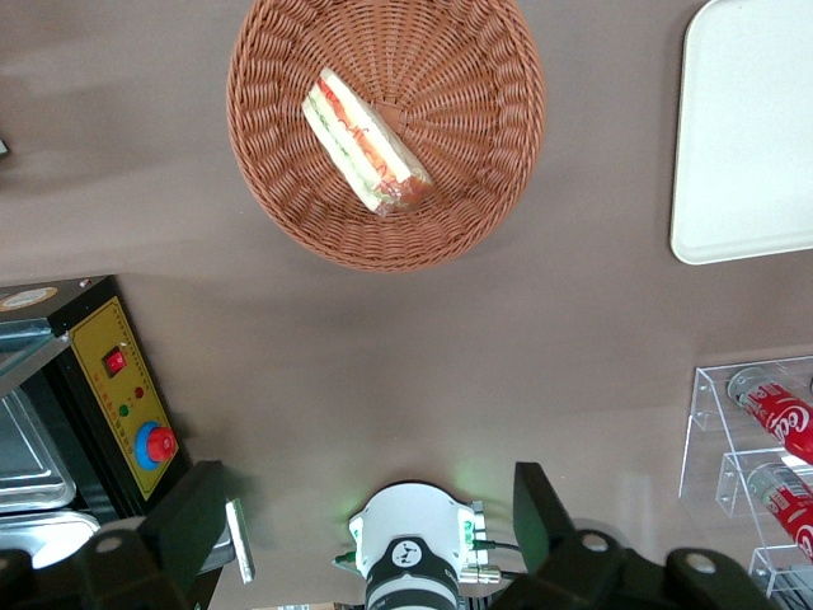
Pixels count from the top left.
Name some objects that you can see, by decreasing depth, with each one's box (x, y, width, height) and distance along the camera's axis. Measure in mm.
clear acrylic rack: [680, 356, 133, 249]; 683 mm
red soda bottle: [747, 463, 66, 97]; 587 mm
red soda bottle: [727, 367, 86, 97]; 542 mm
white tray: [672, 0, 141, 264]; 516 mm
brown wicker basket: [227, 0, 318, 272]; 478 mm
wrapped sandwich: [302, 69, 131, 147]; 412 mm

